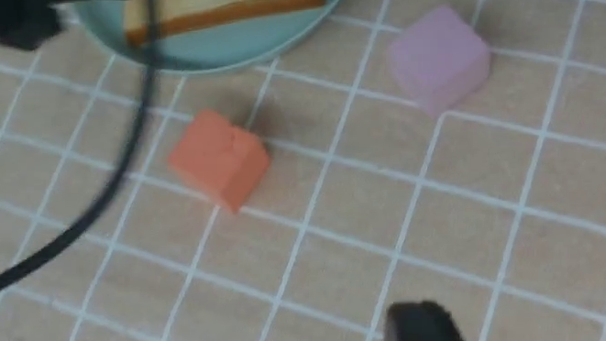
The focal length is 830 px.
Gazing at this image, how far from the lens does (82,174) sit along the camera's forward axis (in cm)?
46.7

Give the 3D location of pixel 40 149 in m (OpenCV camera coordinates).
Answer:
(-0.154, -0.012, 0.479)

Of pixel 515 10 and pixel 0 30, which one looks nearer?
pixel 0 30

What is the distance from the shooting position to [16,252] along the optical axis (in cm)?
45.7

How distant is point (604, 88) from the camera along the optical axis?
0.43 meters

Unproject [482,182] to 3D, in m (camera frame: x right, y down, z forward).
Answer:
(0.089, 0.006, 0.425)

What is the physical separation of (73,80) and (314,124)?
0.502 feet

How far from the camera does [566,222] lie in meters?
0.41

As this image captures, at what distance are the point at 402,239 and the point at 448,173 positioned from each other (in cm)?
4.1

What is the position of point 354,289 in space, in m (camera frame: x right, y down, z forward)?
(0.025, 0.059, 0.417)

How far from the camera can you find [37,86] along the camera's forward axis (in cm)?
49.7

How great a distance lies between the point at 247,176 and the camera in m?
0.43

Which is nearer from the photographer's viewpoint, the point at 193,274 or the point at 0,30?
the point at 0,30

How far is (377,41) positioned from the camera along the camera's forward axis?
1.529 feet

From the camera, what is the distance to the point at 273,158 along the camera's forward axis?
452 millimetres

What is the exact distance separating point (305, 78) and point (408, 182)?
8.5 centimetres

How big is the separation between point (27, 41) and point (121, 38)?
0.18 meters

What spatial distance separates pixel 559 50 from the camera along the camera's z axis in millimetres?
444

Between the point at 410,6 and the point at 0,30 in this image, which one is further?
the point at 410,6

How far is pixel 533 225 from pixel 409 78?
0.304 feet

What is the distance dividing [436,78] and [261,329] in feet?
0.49
